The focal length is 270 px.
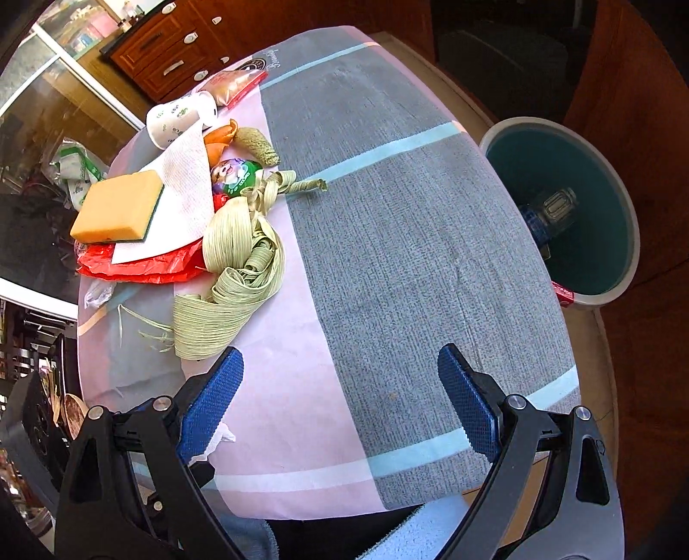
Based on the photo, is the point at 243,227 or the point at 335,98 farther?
the point at 335,98

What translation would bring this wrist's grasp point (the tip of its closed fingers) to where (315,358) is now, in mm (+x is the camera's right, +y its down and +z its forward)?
(-17, 15, 33)

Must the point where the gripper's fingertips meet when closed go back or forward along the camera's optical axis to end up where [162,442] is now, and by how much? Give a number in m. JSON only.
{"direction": "back", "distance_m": 0.080}

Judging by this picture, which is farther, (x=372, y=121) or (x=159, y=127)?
(x=159, y=127)

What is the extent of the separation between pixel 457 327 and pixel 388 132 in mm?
164

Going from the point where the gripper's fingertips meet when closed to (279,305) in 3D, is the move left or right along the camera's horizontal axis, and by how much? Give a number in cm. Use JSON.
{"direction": "left", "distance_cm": 4.3}

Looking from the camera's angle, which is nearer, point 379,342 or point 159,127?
point 379,342

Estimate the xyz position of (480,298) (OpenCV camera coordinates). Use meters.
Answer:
(0.085, 0.012, 0.145)

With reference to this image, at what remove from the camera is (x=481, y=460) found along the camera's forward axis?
115 millimetres

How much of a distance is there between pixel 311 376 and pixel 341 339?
3.1cm

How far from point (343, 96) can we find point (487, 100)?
68.0cm

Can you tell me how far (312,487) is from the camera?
0.448ft

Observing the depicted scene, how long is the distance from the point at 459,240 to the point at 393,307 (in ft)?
0.199

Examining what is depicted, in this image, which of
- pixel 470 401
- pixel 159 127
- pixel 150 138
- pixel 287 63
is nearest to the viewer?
pixel 470 401

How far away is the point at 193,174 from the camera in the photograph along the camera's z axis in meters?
0.206

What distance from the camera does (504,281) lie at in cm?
14.3

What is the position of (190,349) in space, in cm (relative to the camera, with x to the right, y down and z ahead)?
(-9.5, 4.5, 14.4)

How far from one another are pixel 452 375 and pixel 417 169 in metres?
0.148

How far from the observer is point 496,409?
0.065m

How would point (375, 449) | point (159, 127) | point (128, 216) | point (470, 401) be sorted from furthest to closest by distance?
1. point (159, 127)
2. point (128, 216)
3. point (375, 449)
4. point (470, 401)

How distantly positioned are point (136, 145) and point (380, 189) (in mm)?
507

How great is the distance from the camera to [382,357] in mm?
152

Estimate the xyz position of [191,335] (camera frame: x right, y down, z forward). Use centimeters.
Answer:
(-9.3, 3.6, 14.4)

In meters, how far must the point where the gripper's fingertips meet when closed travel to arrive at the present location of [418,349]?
0.049

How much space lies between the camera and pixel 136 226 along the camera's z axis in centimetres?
18.7

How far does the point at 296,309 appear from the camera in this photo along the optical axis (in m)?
0.174

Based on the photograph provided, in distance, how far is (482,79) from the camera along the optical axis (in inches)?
21.33
